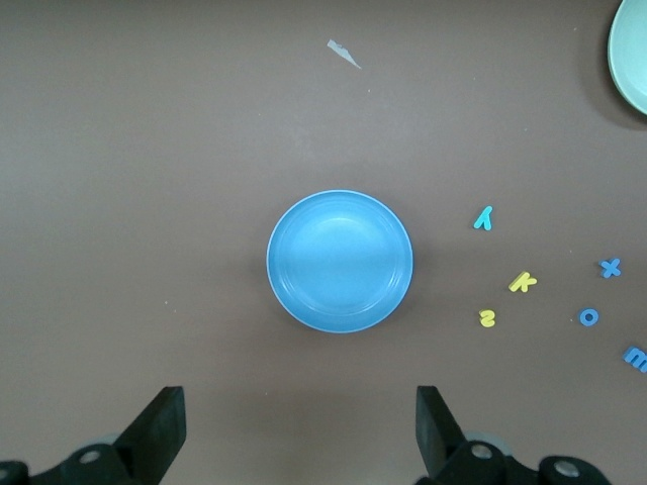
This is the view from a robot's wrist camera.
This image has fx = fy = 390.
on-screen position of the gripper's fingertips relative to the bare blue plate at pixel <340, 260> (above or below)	below
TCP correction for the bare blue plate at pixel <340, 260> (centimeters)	right 2.9 and up 1.0
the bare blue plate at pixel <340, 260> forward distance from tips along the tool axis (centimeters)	38.7
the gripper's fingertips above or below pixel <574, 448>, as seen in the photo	above
